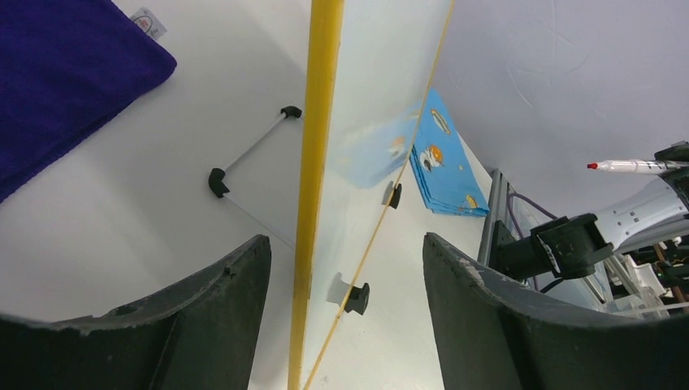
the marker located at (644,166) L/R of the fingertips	right
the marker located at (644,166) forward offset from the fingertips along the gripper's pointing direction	0.080 m
